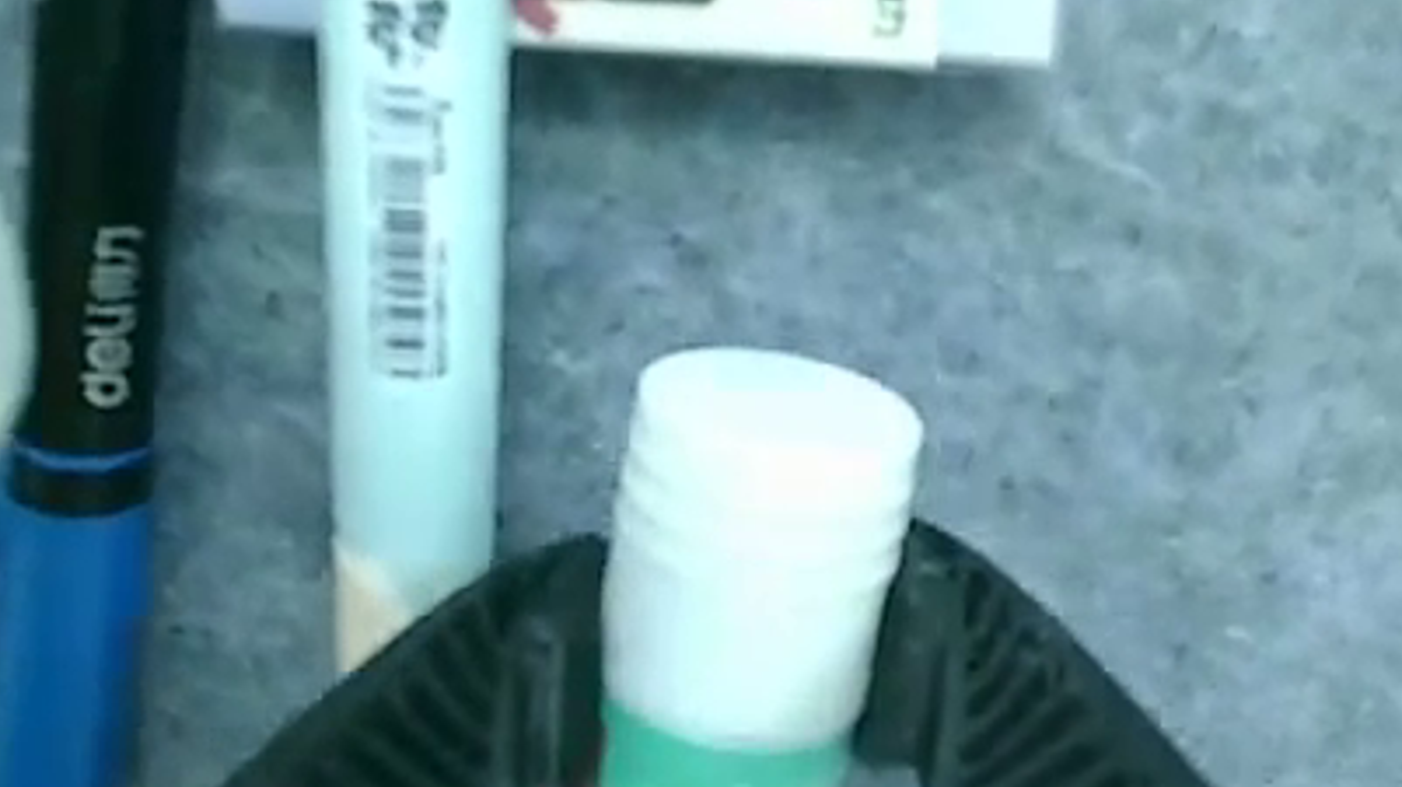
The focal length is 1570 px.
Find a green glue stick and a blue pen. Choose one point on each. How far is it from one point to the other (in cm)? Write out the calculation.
Green glue stick: at (763, 491), depth ≈ 10.8 cm
Blue pen: at (64, 585), depth ≈ 12.8 cm
Offset across the image ≈ 5.8 cm
Depth offset = 12.8 − 10.8 = 2.0 cm
Straight-line distance = √(offset across the image² + depth offset²) = √(5.8² + 2.0²) = 6.1 cm
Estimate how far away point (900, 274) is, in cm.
13.0
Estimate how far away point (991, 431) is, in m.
0.134
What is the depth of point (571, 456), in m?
0.136
